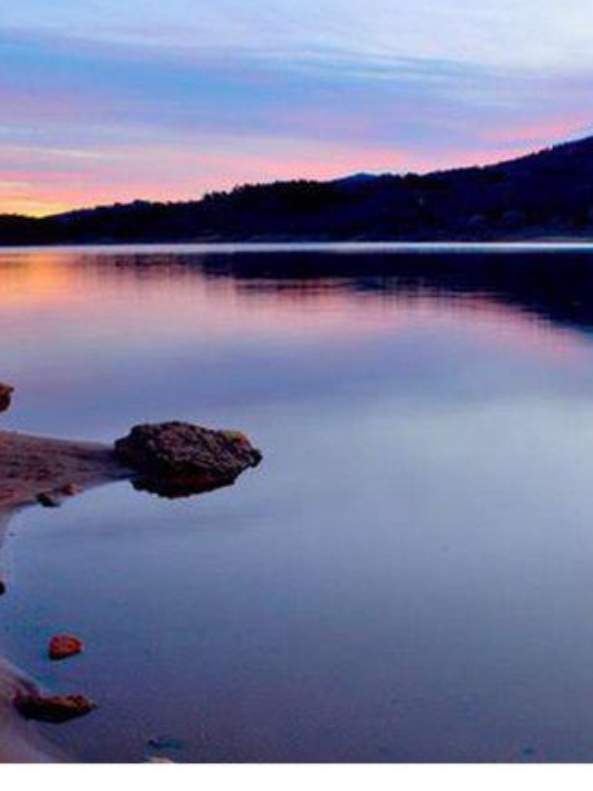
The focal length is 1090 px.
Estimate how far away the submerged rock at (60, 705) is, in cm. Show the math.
Opposite edges: (14, 705), (94, 709)
Physical size ~ 38.0 cm
Size in pixels = sqrt((94 - 14)**2 + (709 - 705)**2) = 80 px
Depth = focal length * physical size / size in pixels = 1090 * 38.0 / 80 = 517.8 cm
